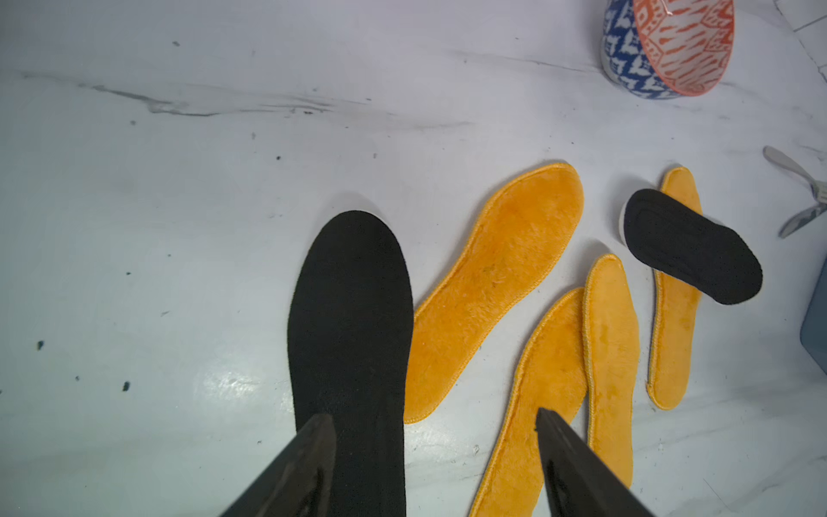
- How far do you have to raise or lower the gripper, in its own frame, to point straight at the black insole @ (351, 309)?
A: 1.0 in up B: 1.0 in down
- B
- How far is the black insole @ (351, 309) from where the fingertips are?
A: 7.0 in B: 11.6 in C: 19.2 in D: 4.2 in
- D
